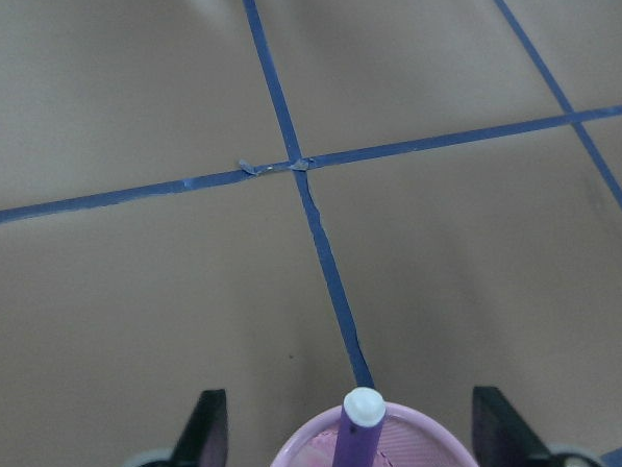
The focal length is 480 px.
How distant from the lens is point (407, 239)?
33.7 centimetres

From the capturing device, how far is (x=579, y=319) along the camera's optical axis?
328 mm

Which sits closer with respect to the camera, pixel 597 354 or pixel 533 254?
pixel 597 354

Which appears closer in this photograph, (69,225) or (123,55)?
(69,225)

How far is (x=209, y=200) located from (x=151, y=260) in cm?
5.6

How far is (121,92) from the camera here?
358mm

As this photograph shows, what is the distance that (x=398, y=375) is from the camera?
0.968 feet

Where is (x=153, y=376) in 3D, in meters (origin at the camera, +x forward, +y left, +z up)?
(0.275, 0.090, -0.082)

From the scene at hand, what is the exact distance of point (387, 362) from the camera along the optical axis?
0.977 ft

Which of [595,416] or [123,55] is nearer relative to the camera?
[595,416]

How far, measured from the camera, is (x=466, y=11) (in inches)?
17.72

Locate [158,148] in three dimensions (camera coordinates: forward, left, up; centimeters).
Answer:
(34.1, 10.7, 6.0)

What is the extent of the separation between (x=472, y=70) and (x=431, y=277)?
0.663 ft

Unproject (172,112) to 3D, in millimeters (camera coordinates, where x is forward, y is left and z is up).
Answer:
(356, 102, 90)

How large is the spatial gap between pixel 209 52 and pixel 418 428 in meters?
0.320

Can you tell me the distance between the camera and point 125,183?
32.6 centimetres

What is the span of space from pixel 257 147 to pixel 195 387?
0.171 meters

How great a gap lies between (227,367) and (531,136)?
0.300m

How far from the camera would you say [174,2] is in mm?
405

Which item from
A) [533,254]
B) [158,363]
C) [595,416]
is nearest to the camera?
[158,363]

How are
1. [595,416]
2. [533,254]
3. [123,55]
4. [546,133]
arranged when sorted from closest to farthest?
[595,416] → [533,254] → [123,55] → [546,133]

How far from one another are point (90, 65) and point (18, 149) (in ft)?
0.284

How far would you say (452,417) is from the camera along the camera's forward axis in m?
0.288
